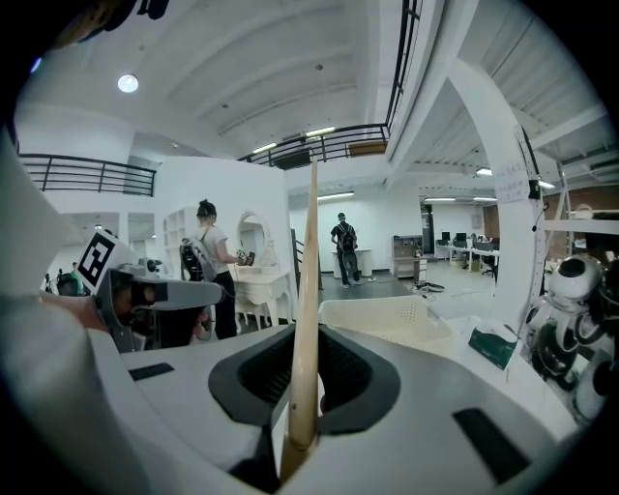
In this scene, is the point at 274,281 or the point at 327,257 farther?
the point at 327,257

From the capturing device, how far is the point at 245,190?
181.9cm

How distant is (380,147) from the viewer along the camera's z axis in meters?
2.702

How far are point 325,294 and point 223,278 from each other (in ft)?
6.803

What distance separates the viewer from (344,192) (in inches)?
137.07

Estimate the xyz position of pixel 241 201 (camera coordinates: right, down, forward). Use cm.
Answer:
(-94.6, -69.8, 185.0)

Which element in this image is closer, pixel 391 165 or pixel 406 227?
pixel 391 165

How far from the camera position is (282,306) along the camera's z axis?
5.899 ft

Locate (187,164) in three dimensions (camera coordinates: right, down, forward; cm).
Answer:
(-229.3, -163.4, 200.7)

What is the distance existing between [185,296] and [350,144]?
4.016 m

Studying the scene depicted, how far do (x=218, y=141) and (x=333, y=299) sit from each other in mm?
7210

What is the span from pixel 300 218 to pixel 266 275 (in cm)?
291.5

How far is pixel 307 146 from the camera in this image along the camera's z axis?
3.202 m

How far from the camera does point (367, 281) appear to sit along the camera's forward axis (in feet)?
11.017

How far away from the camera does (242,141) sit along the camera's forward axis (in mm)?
5204

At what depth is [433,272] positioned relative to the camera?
3.925m

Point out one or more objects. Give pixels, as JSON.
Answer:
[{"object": "hanger", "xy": [310, 289]}]

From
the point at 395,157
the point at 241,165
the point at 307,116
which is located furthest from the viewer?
the point at 307,116
